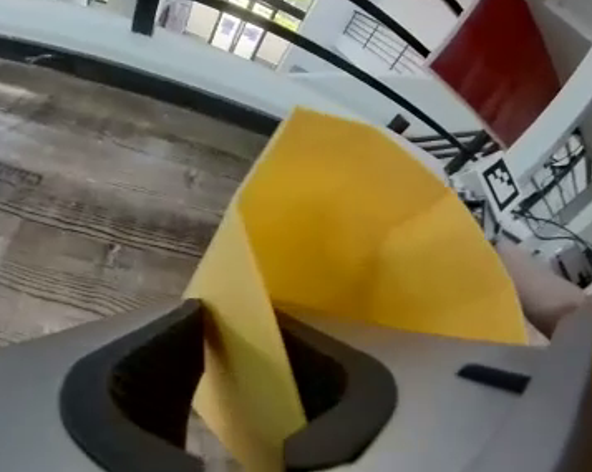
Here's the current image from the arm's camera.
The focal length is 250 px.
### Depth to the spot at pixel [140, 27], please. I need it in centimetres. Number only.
40.0

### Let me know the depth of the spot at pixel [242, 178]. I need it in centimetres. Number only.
50.8

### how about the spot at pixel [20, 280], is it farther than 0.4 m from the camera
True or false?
False.

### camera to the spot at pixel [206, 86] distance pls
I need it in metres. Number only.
0.493

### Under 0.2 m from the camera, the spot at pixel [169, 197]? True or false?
False.

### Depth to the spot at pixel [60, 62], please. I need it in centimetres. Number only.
30.6

